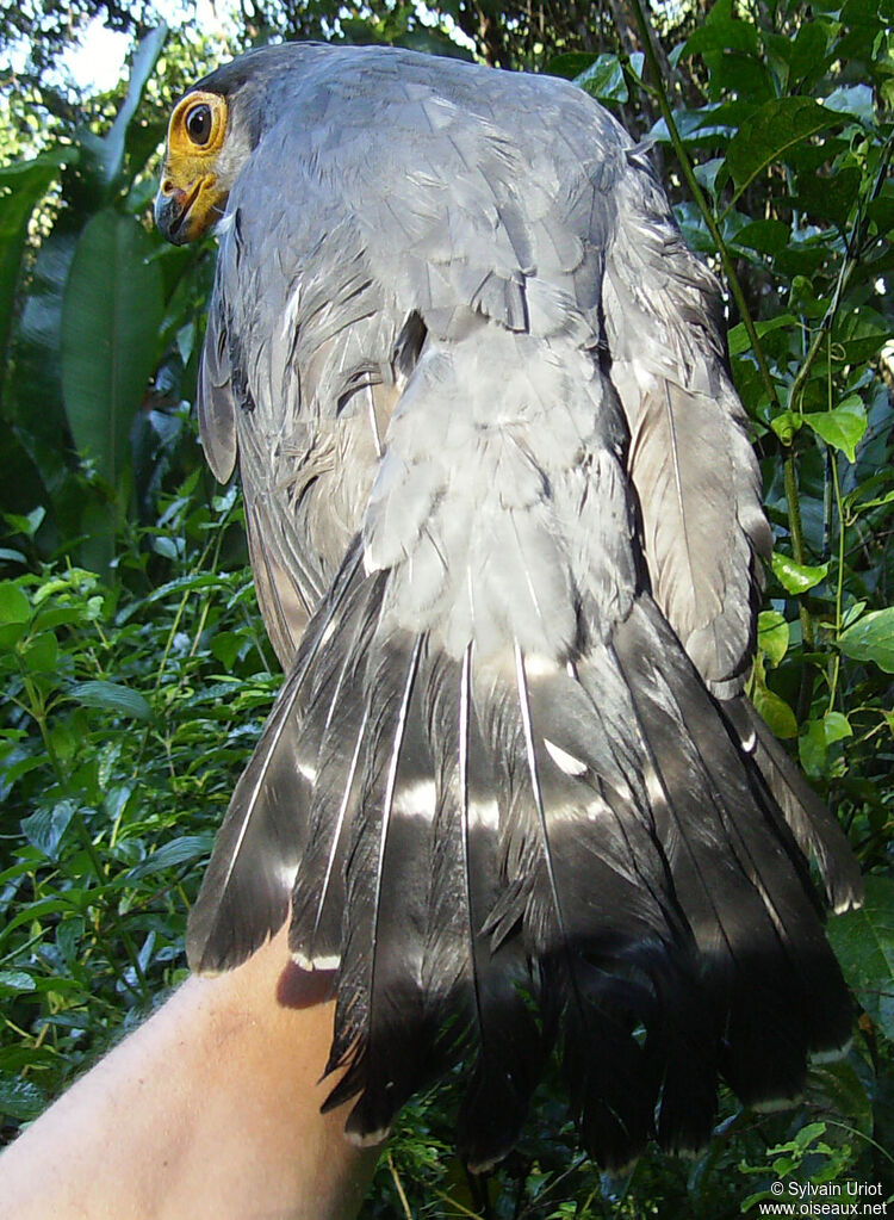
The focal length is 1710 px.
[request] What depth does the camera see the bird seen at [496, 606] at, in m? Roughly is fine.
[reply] 0.52
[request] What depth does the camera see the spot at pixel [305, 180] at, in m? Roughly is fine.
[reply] 0.59
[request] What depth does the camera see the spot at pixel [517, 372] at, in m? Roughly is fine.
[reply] 0.53
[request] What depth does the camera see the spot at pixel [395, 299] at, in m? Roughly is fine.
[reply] 0.55
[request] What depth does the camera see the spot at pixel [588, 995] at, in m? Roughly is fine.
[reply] 0.49
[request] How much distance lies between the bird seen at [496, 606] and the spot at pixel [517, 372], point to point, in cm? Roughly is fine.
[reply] 8
